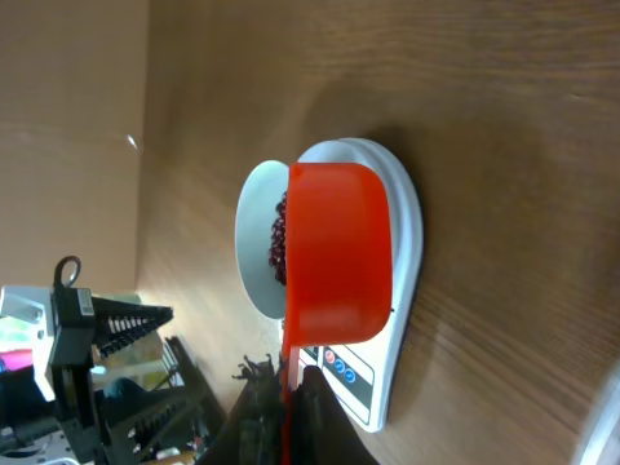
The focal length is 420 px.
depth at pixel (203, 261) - 68 centimetres
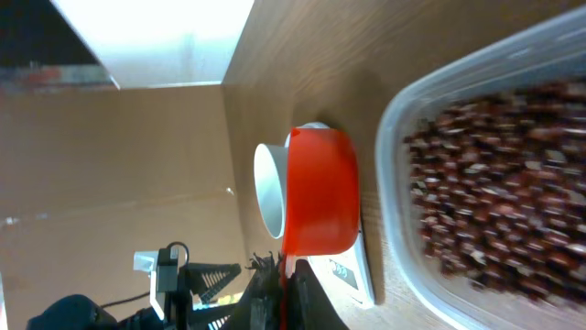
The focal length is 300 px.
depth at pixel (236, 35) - 76 centimetres
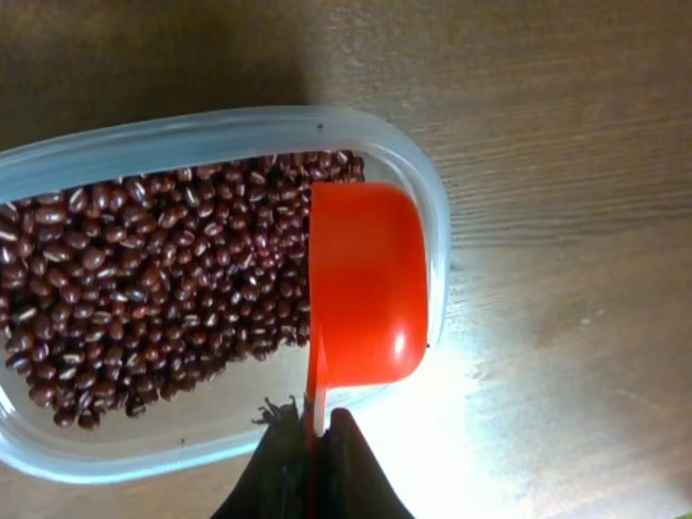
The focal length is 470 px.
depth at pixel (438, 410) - 31 centimetres
